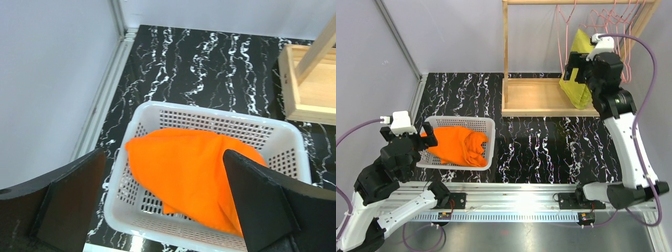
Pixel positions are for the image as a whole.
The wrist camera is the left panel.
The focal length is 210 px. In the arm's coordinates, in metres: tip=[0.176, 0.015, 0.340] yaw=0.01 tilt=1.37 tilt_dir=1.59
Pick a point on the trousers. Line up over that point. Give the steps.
Trousers: pixel (194, 174)
Where the gripper would land: (172, 206)
Gap right in the image: about 0.040 m
Gap up in the image: about 0.050 m
Image right, in the arm's axes = (cos(yaw), sin(yaw)) = (cos(0.01), sin(0.01)) = (1.000, 0.010)
Image up, in the arm's axes = (-sin(yaw), cos(yaw)) = (-0.010, 1.000)
Move = gap right * image right + gap up * image up = 0.040 * (1.000, 0.010) + 0.050 * (-0.010, 1.000) = (0.040, 0.050) m
Goal = tip + move = (0.176, 0.015) + (0.040, 0.050) = (0.216, 0.065) m
Length of the move = sqrt(0.040^2 + 0.050^2) = 0.064 m
Lined up to begin with (within 0.02 m)? 0.064 >= 0.02, so no
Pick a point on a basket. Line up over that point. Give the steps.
Basket: pixel (220, 112)
Where the gripper would land: (172, 206)
Gap right in the image: about 0.103 m
Gap up in the image: about 0.182 m
Image right, in the arm's axes = (cos(yaw), sin(yaw)) = (cos(0.01), sin(0.01)) = (1.000, 0.010)
Image up, in the arm's axes = (-sin(yaw), cos(yaw)) = (-0.010, 1.000)
Move = gap right * image right + gap up * image up = 0.103 * (1.000, 0.010) + 0.182 * (-0.010, 1.000) = (0.101, 0.183) m
Goal = tip + move = (0.176, 0.015) + (0.101, 0.183) = (0.277, 0.198) m
Length of the move = sqrt(0.101^2 + 0.183^2) = 0.209 m
Lined up to begin with (within 0.02 m)? 0.209 >= 0.02, so no
